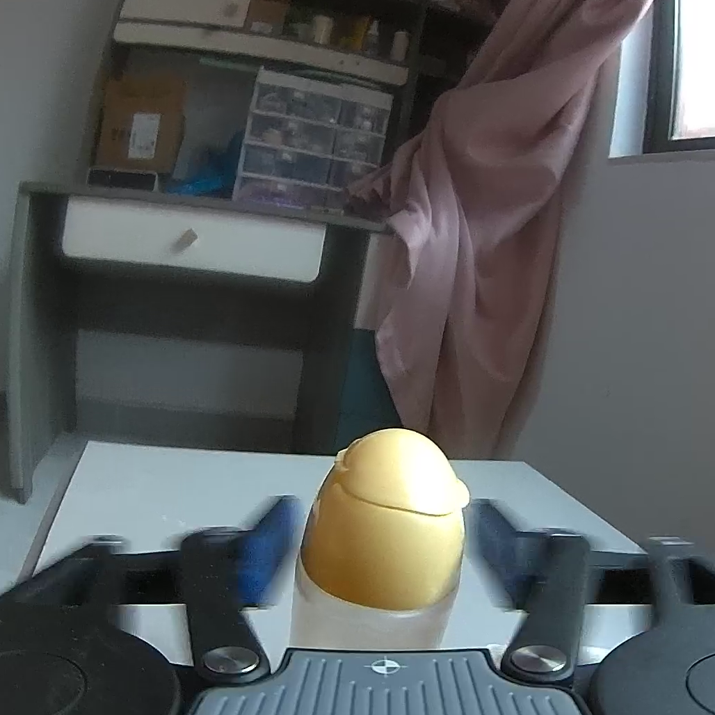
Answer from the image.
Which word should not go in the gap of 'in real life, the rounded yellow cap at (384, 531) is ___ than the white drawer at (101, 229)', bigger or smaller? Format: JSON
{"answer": "bigger"}
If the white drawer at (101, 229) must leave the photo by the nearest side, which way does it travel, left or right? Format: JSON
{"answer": "left"}
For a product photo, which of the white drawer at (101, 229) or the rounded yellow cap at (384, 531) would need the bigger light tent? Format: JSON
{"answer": "the white drawer"}
